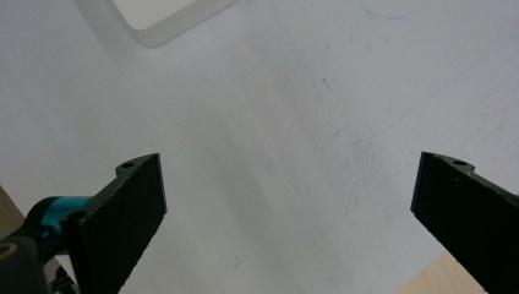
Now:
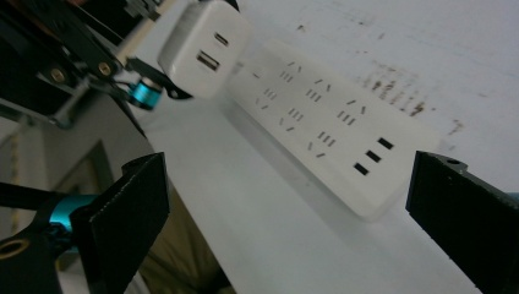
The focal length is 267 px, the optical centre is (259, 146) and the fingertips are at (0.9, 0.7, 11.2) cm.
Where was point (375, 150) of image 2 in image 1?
out of view
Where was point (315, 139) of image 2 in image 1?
out of view
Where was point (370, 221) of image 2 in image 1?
[148, 44]
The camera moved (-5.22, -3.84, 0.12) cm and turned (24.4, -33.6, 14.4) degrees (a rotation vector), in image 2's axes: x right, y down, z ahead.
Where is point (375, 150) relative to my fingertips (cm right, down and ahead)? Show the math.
Same point in image 1: out of view, so can't triangulate
Depth by eye ≈ 21.4 cm
Right of the camera = (x - centre x) · depth / focal length = (375 - 259) · 21.4 / 267 = 9.3 cm
Down from the camera = (y - centre y) · depth / focal length = (150 - 146) · 21.4 / 267 = 0.3 cm
From the fingertips = (right, down, depth) - fingertips = (9.3, 0.3, 21.4) - (0.9, 0.7, 11.2) = (8.4, -0.4, 10.2) cm
Would the fingertips close on that exact spot? no
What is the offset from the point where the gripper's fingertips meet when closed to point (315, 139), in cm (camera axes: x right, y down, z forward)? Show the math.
Same point in image 1: out of view, so can't triangulate
Depth by eye ≈ 24.1 cm
Right of the camera = (x - centre x) · depth / focal length = (315 - 259) · 24.1 / 267 = 5.1 cm
Down from the camera = (y - centre y) · depth / focal length = (139 - 146) · 24.1 / 267 = -0.6 cm
From the fingertips = (right, down, depth) - fingertips = (5.1, -0.6, 24.1) - (0.9, 0.7, 11.2) = (4.2, -1.3, 12.9) cm
Would the fingertips close on that exact spot? no
